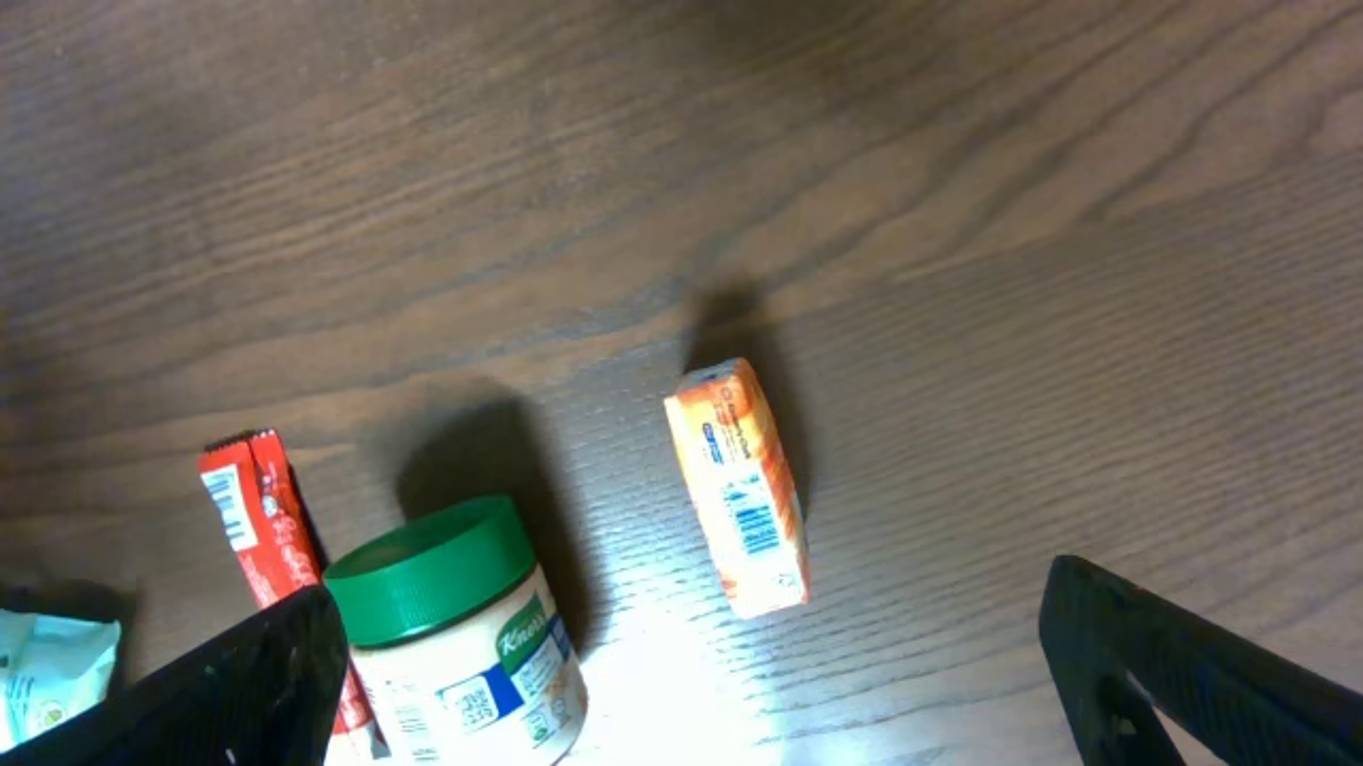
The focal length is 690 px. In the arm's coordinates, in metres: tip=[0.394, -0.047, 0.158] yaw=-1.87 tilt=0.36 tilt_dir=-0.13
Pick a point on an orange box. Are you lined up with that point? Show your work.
Orange box: at (727, 439)
Spot straight below the gripper: (699, 468)
Error right in the picture ≈ 0.008 m
Error up in the picture ≈ 0.009 m
Picture right, in the arm's axes = (cos(yaw), sin(yaw)) = (cos(-1.87), sin(-1.87)) = (-0.295, -0.956)
Picture up, in the arm's axes = (-sin(yaw), cos(yaw)) = (0.956, -0.295)
Move = error right · picture right + error up · picture up = 0.008 · (-0.295, -0.956) + 0.009 · (0.956, -0.295) = (0.006, -0.010) m
Goal = tip + move = (0.394, -0.047) + (0.006, -0.010) = (0.400, -0.057) m
Distance to move = √(0.006² + (-0.010)²) = 0.012 m
Lined up (within 0.02 m)? 0.012 < 0.02, so yes
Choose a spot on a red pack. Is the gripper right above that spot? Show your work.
Red pack: at (243, 464)
Spot straight below the gripper: (699, 468)
Error right in the picture ≈ -0.180 m
Error up in the picture ≈ -0.013 m
Picture right, in the arm's axes = (cos(yaw), sin(yaw)) = (cos(-1.87), sin(-1.87)) = (-0.295, -0.956)
Picture up, in the arm's axes = (-sin(yaw), cos(yaw)) = (0.956, -0.295)
Move = error right · picture right + error up · picture up = -0.180 · (-0.295, -0.956) + (-0.013) · (0.956, -0.295) = (0.041, 0.176) m
Goal = tip + move = (0.394, -0.047) + (0.041, 0.176) = (0.435, 0.129) m
Distance to move = √(0.041² + 0.176²) = 0.181 m
Lined up (within 0.02 m)? 0.181 ≥ 0.02, so no
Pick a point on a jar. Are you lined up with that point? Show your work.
Jar: at (461, 650)
Spot straight below the gripper: (699, 468)
Error right in the picture ≈ -0.072 m
Error up in the picture ≈ -0.056 m
Picture right, in the arm's axes = (cos(yaw), sin(yaw)) = (cos(-1.87), sin(-1.87)) = (-0.295, -0.956)
Picture up, in the arm's axes = (-sin(yaw), cos(yaw)) = (0.956, -0.295)
Move = error right · picture right + error up · picture up = -0.072 · (-0.295, -0.956) + (-0.056) · (0.956, -0.295) = (-0.032, 0.085) m
Goal = tip + move = (0.394, -0.047) + (-0.032, 0.085) = (0.362, 0.038) m
Distance to move = √((-0.032)² + 0.085²) = 0.091 m
Lined up (within 0.02 m)? 0.091 ≥ 0.02, so no
